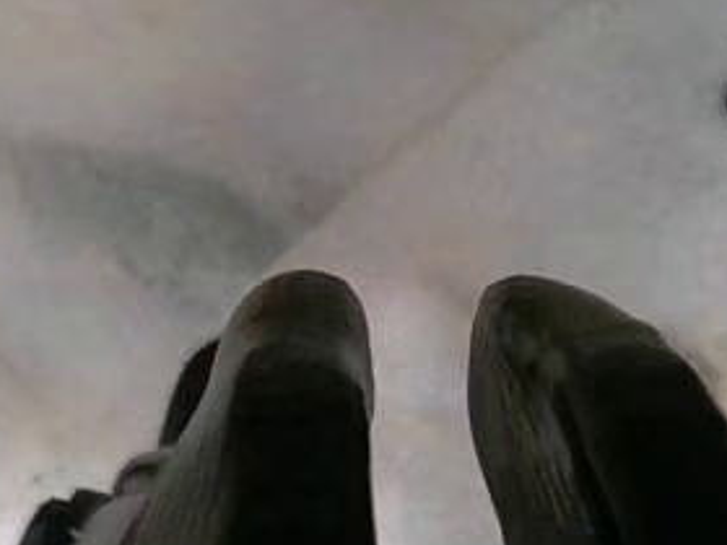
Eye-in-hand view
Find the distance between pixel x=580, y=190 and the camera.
66.4 centimeters
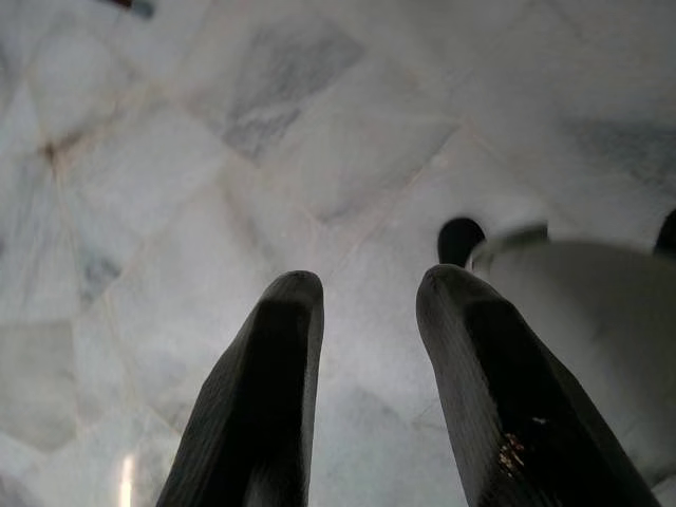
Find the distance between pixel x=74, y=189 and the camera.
78.7 centimeters
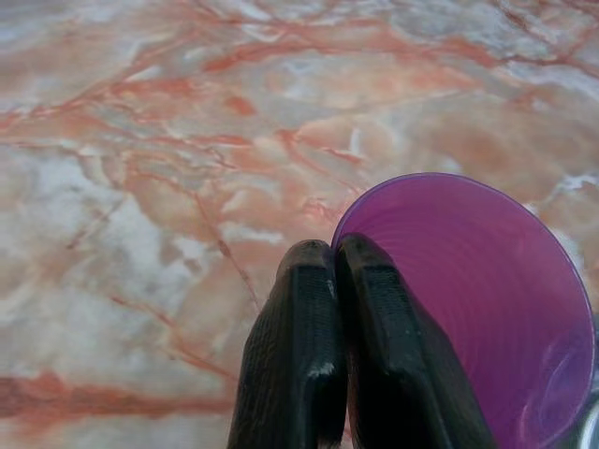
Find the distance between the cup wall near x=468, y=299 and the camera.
12.8 centimeters
